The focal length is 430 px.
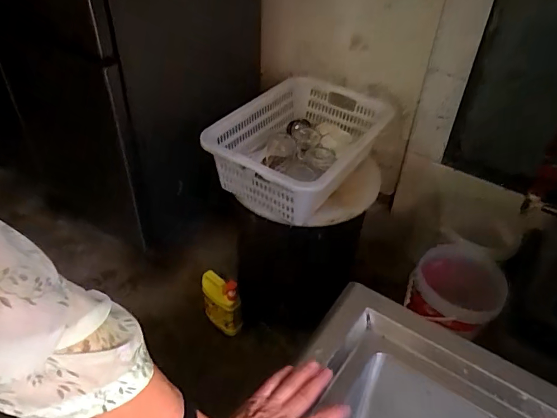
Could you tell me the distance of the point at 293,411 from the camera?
0.513 metres

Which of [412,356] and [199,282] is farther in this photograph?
[199,282]

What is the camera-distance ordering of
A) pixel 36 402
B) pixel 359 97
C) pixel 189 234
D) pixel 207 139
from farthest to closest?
pixel 189 234, pixel 359 97, pixel 207 139, pixel 36 402

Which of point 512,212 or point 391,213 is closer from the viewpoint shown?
point 512,212

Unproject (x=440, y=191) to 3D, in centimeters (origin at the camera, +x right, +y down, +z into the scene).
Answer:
(56.7, -6.2, 150.6)

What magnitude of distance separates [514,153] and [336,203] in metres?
0.613

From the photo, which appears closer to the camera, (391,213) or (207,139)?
(207,139)

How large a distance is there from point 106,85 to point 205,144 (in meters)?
0.432

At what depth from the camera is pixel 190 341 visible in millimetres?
1477

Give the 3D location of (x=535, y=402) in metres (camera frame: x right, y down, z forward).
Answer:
(0.327, 0.245, 0.553)

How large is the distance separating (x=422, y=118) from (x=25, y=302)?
1.402 m

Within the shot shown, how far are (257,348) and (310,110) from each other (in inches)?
31.80

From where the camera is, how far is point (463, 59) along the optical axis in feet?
4.157

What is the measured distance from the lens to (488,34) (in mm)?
1207

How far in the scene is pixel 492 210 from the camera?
1385mm

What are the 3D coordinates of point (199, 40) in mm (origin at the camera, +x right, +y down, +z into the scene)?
(-245, -522, 1336)

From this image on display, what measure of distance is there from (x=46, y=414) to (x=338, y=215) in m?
0.919

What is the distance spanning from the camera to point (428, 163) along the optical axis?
153.0cm

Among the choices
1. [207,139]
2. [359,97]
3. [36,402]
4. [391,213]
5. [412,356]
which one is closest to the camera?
[36,402]

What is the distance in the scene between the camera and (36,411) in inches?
12.74

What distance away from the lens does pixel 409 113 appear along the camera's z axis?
1.482 m

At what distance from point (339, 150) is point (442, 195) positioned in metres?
0.454

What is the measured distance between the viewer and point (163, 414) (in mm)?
394
